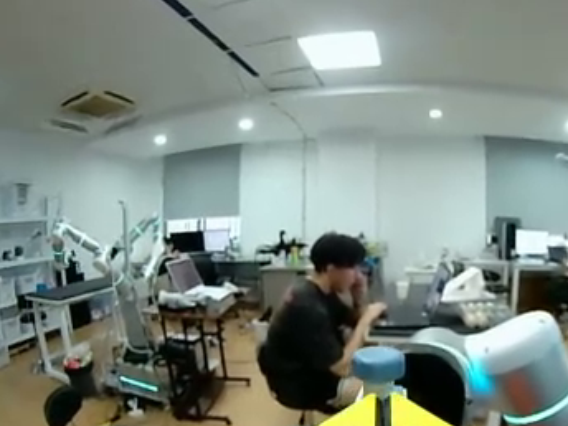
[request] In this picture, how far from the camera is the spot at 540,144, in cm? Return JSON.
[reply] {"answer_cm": 409.4}
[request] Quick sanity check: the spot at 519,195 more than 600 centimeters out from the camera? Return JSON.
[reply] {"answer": false}
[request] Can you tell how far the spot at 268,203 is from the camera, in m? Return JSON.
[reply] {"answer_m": 5.435}
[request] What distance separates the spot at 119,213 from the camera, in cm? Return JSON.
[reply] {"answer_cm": 528.5}
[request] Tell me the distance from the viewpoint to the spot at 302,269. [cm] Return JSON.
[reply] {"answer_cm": 368.6}
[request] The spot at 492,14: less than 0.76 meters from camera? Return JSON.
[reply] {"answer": false}
